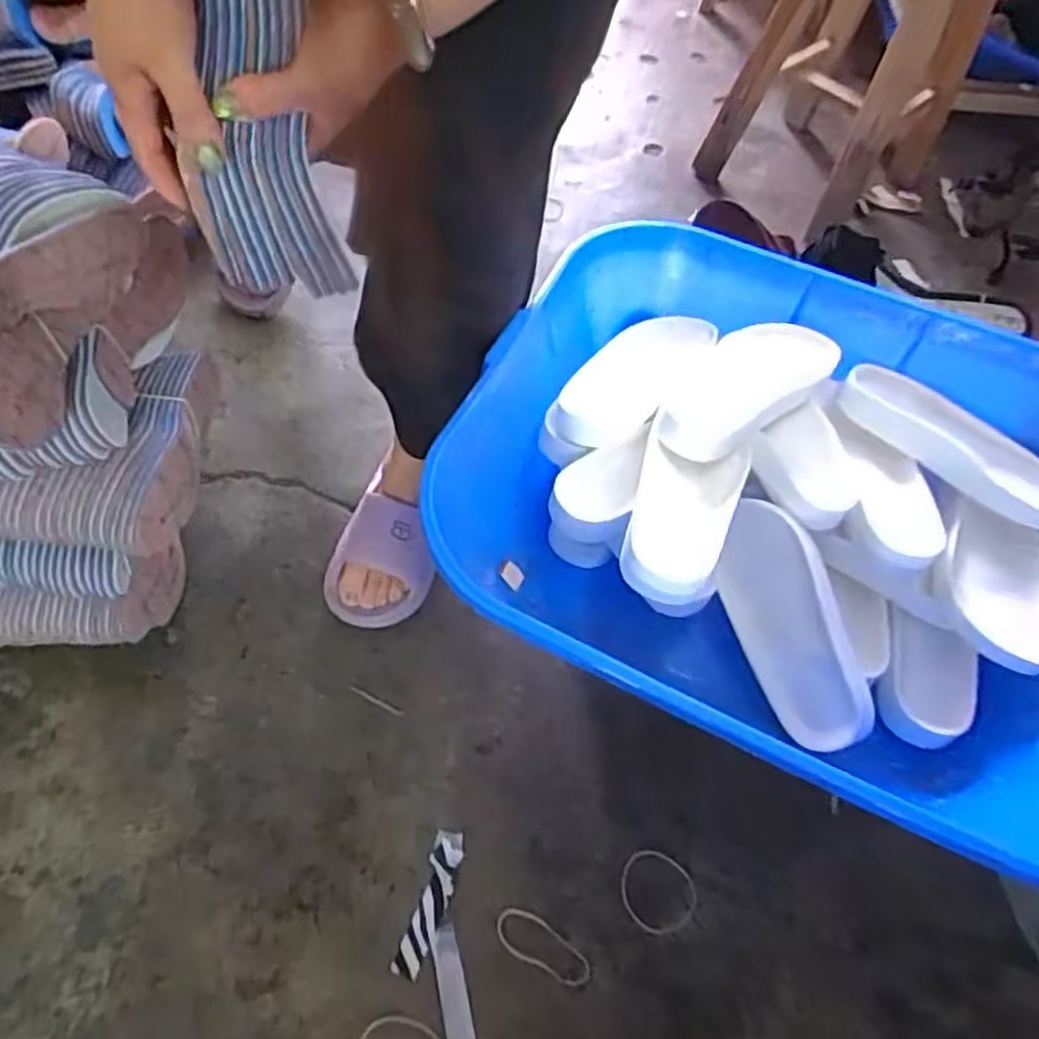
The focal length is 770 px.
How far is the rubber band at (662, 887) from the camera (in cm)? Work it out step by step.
Edges: (658, 850), (658, 938)
Physical size ≈ 9.1 cm
Size in the image = 938 - 850 = 88 px
Distance from the camera = focal length × physical size / size in the image = 770 × 9.1 / 88 = 79.6 cm
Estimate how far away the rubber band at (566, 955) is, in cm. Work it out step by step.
Edges: (496, 917), (592, 978)
Physical size ≈ 11.3 cm
Size in the image = √((592 - 496)² + (978 - 917)²) = 114 px
Distance from the camera = focal length × physical size / size in the image = 770 × 11.3 / 114 = 76.3 cm
